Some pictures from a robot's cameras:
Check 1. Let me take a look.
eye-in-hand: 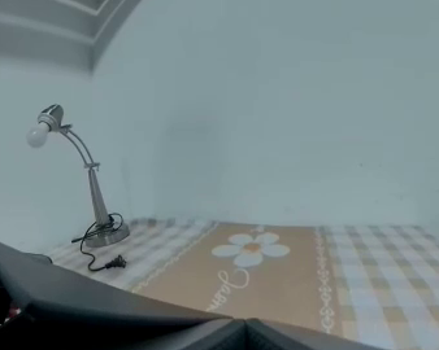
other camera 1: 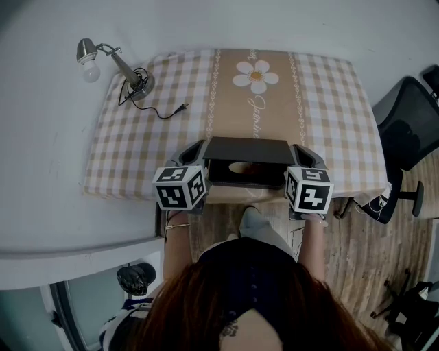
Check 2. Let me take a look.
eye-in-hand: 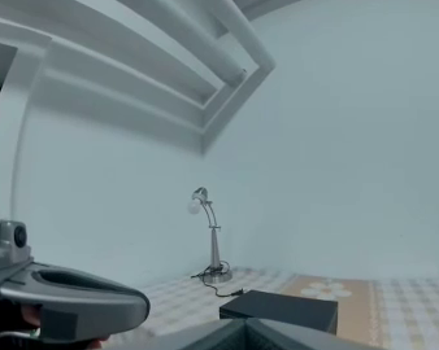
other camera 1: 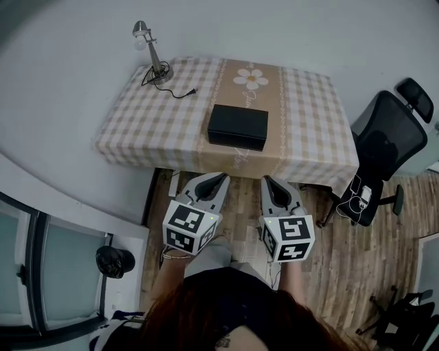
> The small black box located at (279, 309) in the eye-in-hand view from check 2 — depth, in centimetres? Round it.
28 cm, roughly.
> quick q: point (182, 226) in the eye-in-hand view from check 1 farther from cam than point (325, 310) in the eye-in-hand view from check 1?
yes
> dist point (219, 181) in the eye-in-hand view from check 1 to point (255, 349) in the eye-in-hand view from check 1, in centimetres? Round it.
They're about 57 cm apart.
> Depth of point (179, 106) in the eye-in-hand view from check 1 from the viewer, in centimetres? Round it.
Point (179, 106) in the eye-in-hand view from check 1 sits about 67 cm away.
